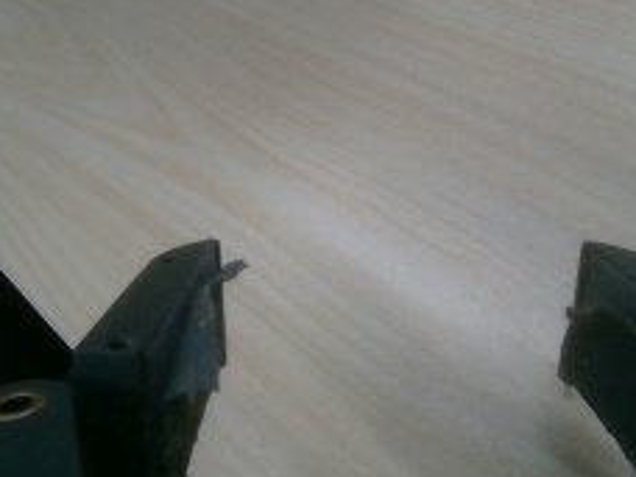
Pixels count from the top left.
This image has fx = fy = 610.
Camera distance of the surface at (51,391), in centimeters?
The depth is 7.0 cm.
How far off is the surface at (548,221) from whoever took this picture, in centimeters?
The depth is 13.7 cm.
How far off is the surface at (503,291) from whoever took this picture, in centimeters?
Roughly 13.2 cm from the viewpoint.
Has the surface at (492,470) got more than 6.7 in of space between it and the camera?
No.
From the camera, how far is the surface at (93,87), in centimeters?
The depth is 21.1 cm.
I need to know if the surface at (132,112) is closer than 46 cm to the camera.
Yes.
